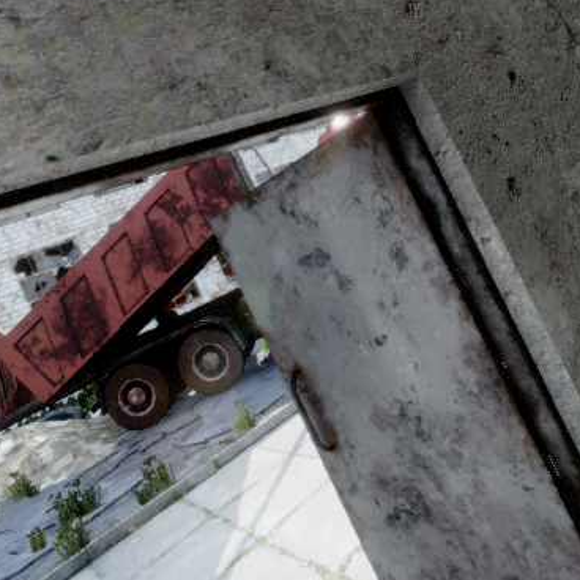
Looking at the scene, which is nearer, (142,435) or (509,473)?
(509,473)

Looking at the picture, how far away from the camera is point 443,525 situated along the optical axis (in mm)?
2318

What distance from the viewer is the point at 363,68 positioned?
59.0 inches

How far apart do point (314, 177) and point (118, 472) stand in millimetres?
7535

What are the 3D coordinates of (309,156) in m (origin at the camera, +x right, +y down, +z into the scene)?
(0.08, -0.56, 2.03)

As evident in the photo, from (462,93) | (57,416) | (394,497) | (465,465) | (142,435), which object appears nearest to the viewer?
(462,93)

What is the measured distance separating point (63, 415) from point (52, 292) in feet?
15.2

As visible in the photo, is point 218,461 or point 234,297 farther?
point 234,297

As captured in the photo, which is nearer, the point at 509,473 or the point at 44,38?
the point at 44,38

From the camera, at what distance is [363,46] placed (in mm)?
1516

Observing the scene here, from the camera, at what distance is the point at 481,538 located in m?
2.20

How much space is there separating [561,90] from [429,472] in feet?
5.71

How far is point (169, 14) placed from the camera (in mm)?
1186

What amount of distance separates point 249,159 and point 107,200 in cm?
866

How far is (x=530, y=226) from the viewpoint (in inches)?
69.7

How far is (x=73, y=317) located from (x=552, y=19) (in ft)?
31.2

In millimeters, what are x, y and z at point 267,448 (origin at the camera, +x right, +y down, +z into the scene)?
(-260, 1784, 6117)

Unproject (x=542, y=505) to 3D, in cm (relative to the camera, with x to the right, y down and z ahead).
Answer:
(92, 77, 194)

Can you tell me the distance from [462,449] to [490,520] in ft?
1.01

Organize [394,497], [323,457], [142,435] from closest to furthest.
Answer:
[394,497] < [323,457] < [142,435]

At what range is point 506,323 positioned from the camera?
5.82 feet

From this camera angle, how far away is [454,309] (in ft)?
6.10

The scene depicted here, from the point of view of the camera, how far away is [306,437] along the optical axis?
5847 millimetres
